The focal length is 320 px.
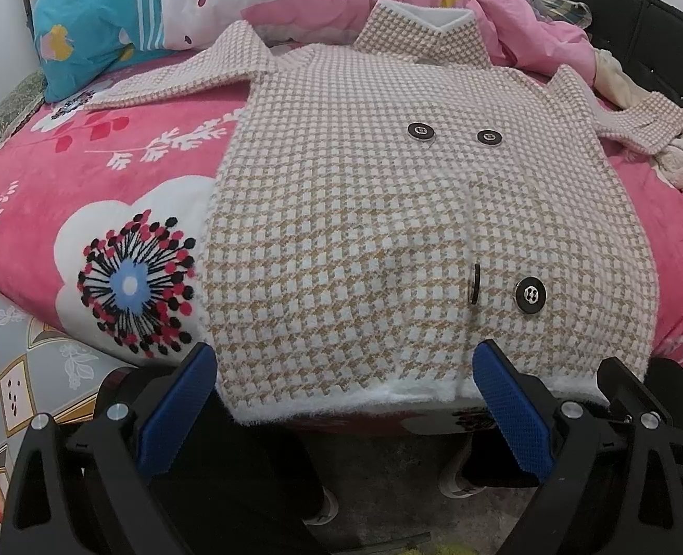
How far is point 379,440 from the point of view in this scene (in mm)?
616

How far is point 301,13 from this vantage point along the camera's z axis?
422 mm

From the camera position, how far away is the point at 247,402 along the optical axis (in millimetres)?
221

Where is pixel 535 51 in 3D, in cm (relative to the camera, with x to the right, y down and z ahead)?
(38.2, -43.4, 42.2)

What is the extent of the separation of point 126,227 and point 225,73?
243mm

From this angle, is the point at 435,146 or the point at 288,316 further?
the point at 435,146

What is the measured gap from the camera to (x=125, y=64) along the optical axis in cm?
51.4

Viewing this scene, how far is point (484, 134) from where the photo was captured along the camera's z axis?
293mm

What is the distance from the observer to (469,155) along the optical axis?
0.276 meters

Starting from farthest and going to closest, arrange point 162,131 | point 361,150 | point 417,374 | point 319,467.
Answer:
point 319,467, point 162,131, point 361,150, point 417,374

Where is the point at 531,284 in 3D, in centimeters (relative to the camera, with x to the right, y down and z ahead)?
(14.1, 0.7, 20.9)

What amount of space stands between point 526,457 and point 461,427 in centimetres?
35.7

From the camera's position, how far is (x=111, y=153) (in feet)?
0.991

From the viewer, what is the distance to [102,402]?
17.8 centimetres

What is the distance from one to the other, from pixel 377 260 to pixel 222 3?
1.840 feet

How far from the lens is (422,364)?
0.195 m

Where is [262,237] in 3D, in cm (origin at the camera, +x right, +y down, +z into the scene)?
(-5.7, -2.9, 22.4)

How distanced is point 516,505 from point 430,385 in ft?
2.138

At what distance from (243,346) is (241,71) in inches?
12.84

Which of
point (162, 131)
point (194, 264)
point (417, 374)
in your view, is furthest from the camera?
point (162, 131)

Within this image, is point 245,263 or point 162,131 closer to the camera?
point 245,263

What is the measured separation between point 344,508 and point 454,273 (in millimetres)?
589
